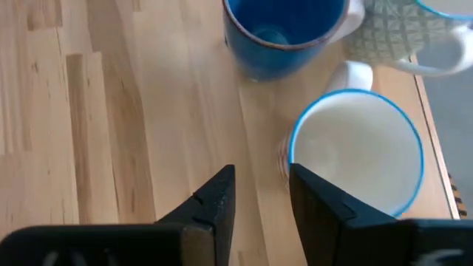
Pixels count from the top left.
Determine the lateral and vertical displacement of the end effector required to align it with the white patterned mug seen at column 406, row 24 in the gripper's frame.
112 millimeters right, 69 millimeters up
How much do the fingers need to go left or right to get in line with the blue mug seen at column 324, row 21?
52 millimeters right
distance from camera to the white patterned mug seen at column 406, row 24?
176 millimeters
Still short of the blue mug seen at column 324, row 21 after the jaws advance 50 millimeters straight ahead?
yes
